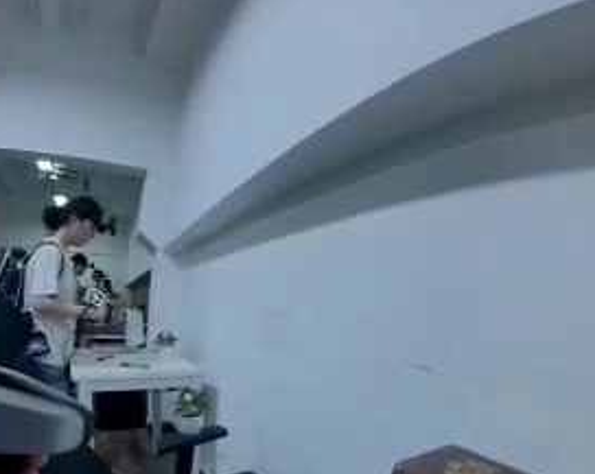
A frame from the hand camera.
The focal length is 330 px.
Of point (449,435) and point (68,97), is the latter farther from the camera? Reply YES or NO.
Answer: YES
Of point (230,370) and point (204,129), is the latter farther from the camera? Reply YES or NO.
Answer: YES
Of point (464,444) and point (193,261), is the latter farther from the camera? Reply YES or NO.
Answer: YES
